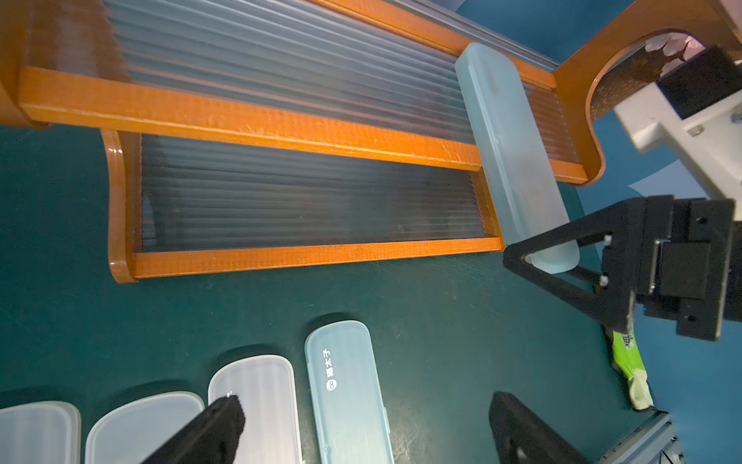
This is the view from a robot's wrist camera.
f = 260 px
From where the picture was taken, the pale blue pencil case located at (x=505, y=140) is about 22.2 centimetres away.
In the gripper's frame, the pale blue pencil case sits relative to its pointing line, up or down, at 6.6 centimetres up.
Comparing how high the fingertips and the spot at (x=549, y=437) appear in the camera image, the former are higher.
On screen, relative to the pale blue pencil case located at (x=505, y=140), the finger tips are lower.
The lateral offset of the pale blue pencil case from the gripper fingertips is 12.0 centimetres to the right.
